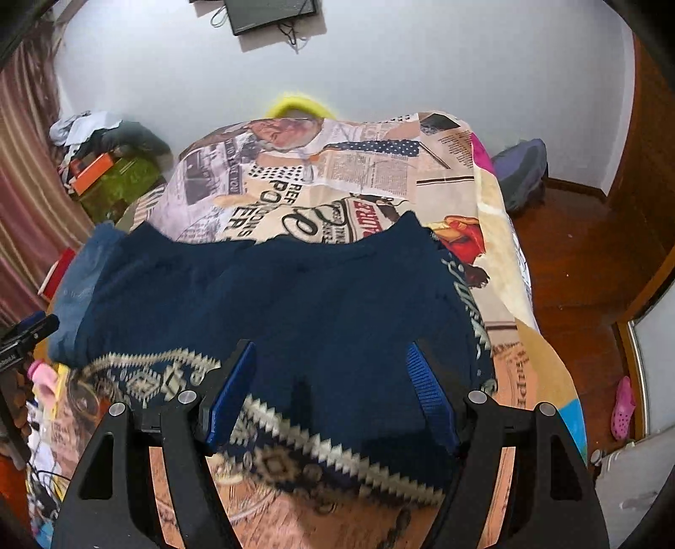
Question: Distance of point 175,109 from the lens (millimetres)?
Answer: 1062

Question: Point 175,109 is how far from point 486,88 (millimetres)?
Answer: 1684

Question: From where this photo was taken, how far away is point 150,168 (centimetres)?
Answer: 127.8

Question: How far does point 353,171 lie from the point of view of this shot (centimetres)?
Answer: 48.9

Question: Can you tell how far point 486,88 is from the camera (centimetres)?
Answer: 84.2

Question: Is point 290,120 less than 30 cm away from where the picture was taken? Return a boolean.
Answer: False

